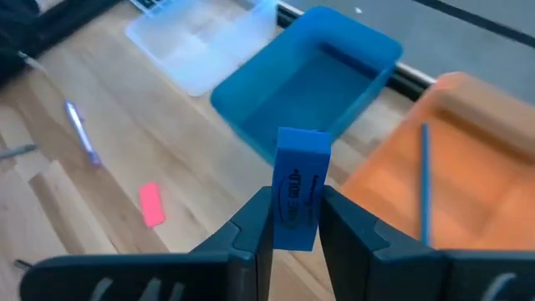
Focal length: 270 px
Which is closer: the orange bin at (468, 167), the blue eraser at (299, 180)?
blue eraser

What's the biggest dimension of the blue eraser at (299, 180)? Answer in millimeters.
47

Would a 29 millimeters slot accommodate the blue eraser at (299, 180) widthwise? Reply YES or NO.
YES

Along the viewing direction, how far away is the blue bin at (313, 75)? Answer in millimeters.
358

